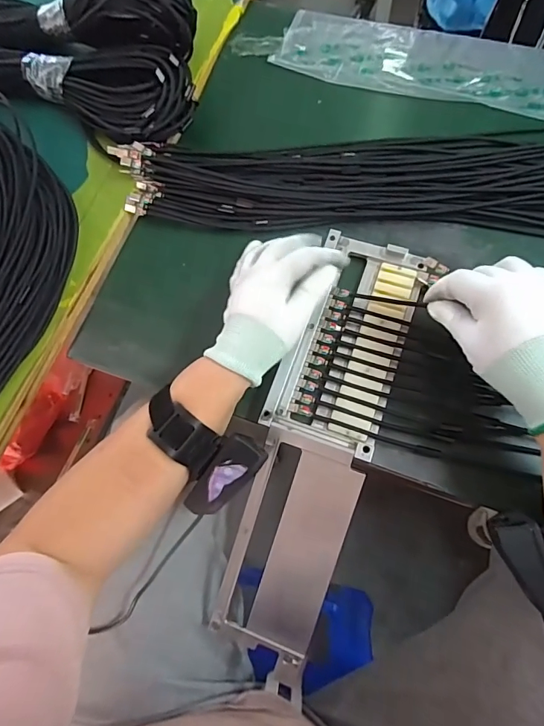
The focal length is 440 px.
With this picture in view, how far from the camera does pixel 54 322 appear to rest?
42.3 centimetres

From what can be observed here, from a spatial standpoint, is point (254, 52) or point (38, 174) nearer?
point (38, 174)

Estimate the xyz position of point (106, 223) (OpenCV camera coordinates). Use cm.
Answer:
(-17.1, -14.5, 45.5)

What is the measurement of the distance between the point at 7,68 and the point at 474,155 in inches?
20.79

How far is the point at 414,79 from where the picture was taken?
1.605ft

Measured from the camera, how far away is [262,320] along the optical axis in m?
0.359

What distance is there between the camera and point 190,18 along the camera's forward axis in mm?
470

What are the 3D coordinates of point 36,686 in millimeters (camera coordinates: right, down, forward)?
(-132, 181, 247)

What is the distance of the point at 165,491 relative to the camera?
345mm

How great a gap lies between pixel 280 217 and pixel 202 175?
0.098 m

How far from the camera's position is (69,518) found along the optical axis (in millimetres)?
328

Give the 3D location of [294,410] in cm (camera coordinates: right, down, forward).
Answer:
(2.0, 4.2, 38.6)

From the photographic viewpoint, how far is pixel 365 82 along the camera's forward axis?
1.627 feet

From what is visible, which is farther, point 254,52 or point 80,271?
point 254,52

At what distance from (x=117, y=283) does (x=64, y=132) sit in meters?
0.222

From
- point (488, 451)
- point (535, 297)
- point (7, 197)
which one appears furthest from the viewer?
point (7, 197)

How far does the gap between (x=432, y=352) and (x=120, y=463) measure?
0.279 metres

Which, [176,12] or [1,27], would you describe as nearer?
[176,12]

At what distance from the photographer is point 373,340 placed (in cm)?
40.1

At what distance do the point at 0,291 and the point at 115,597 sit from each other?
0.297 meters

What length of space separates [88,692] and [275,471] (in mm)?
243

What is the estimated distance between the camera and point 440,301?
1.210 feet

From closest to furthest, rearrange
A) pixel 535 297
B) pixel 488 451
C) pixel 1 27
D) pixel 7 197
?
1. pixel 535 297
2. pixel 488 451
3. pixel 7 197
4. pixel 1 27
